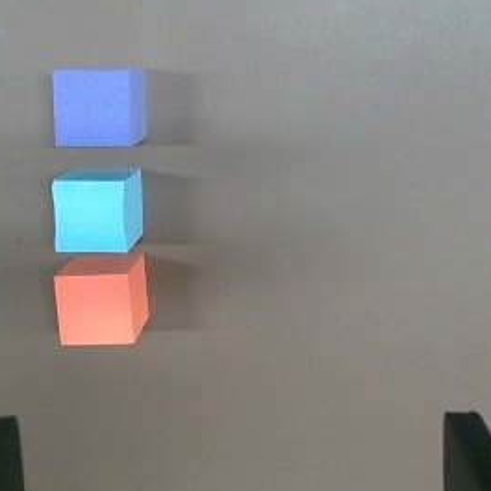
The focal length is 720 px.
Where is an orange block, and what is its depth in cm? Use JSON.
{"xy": [100, 291], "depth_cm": 58.8}
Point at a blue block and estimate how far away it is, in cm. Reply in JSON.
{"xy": [97, 201], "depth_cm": 56.8}
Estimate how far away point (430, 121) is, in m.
0.61
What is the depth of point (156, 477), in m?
0.68
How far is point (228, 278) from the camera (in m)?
0.64
